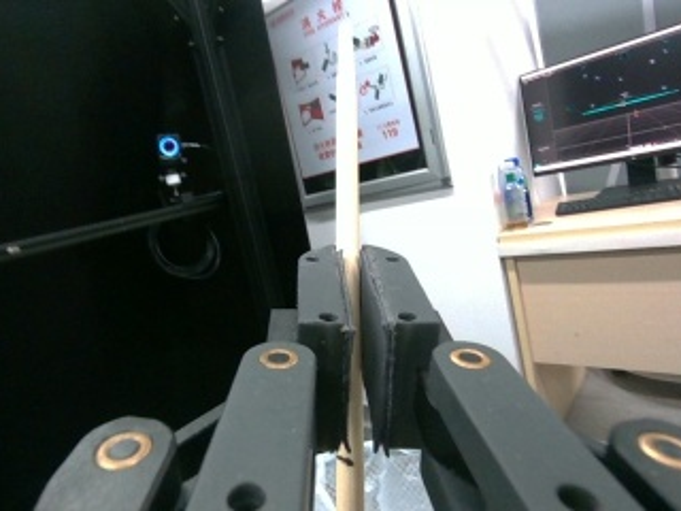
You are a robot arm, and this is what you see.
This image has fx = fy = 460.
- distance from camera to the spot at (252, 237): 159.7 cm.
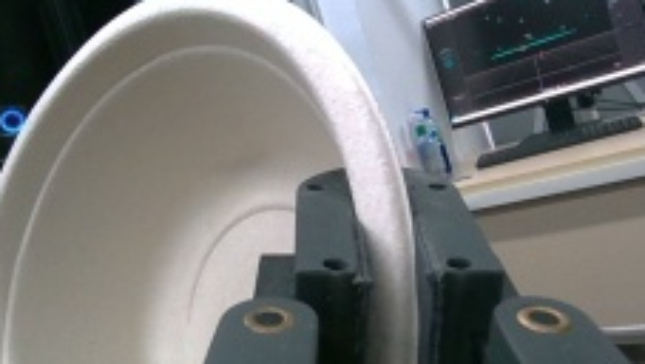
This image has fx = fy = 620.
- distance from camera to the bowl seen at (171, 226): 19.1 cm.
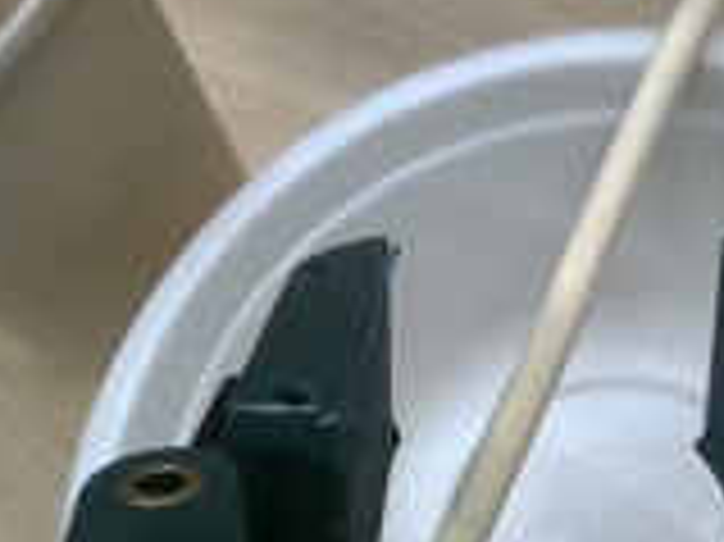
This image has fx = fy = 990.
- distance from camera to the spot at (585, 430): 16.3 cm.
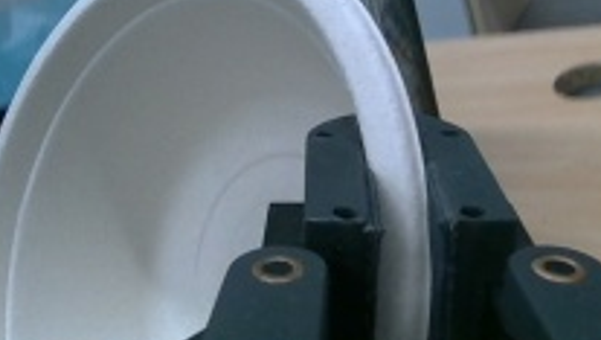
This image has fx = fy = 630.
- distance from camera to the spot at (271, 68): 16.2 cm.
